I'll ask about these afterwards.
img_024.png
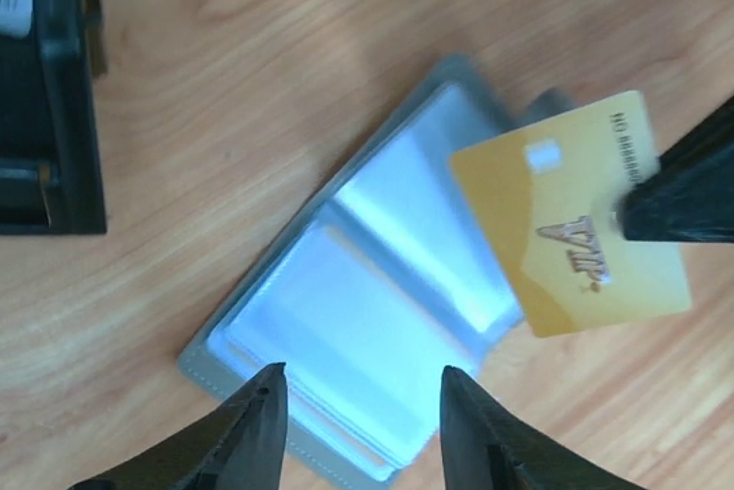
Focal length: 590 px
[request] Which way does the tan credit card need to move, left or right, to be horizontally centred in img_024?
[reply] left
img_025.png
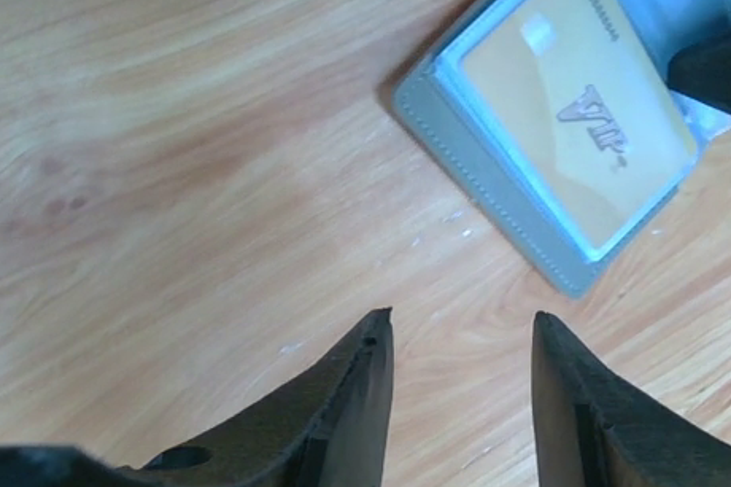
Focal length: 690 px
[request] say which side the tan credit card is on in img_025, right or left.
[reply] right
